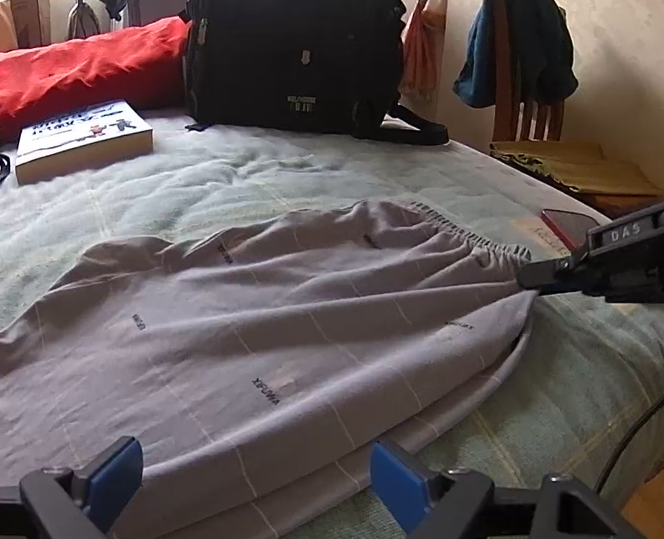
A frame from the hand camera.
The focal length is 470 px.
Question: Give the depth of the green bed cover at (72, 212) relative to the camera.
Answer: approx. 396 millimetres

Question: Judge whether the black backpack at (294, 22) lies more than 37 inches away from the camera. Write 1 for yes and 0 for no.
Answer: 0

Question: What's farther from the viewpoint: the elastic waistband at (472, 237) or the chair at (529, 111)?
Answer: the chair

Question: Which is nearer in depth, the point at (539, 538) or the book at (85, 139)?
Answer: the point at (539, 538)

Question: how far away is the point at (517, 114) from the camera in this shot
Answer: approx. 1255 millimetres

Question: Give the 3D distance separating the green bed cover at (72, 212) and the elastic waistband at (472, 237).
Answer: approx. 354 millimetres

